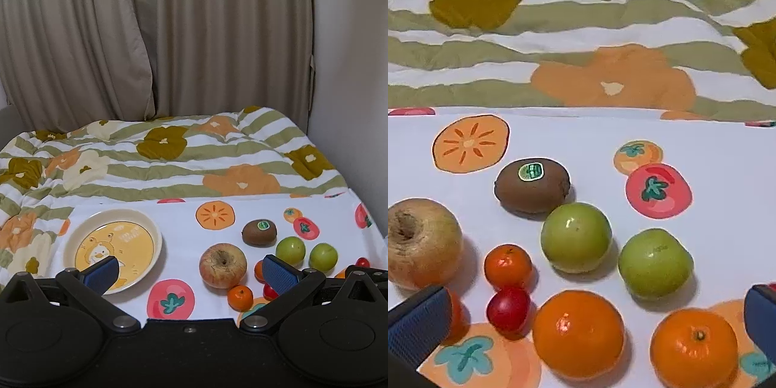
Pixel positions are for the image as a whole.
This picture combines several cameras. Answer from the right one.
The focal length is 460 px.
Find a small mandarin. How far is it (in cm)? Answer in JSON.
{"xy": [508, 267], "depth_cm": 33.4}
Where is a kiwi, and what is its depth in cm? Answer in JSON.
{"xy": [533, 187], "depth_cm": 37.7}
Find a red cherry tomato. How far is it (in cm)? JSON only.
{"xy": [508, 309], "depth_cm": 31.7}
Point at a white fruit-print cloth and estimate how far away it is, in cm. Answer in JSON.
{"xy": [741, 196], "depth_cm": 40.4}
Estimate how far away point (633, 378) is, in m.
0.302
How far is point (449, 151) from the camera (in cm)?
45.6
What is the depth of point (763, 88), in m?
0.772
